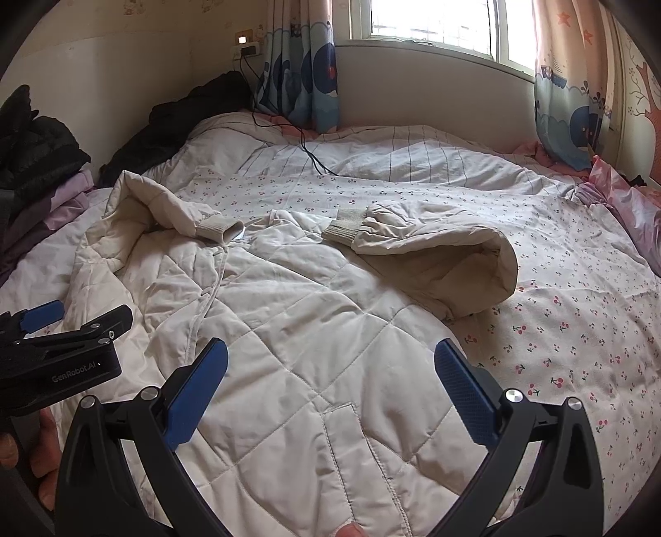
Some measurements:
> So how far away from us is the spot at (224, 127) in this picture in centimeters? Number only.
70
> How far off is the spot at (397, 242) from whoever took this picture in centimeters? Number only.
30
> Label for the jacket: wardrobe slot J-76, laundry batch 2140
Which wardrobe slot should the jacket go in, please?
Wardrobe slot J-76
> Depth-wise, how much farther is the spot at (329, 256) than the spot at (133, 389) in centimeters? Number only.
18
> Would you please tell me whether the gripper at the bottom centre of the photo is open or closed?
It is open.
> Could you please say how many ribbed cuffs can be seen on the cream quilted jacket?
Two ribbed cuffs can be seen on the jacket.
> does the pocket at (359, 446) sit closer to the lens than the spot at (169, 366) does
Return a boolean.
true
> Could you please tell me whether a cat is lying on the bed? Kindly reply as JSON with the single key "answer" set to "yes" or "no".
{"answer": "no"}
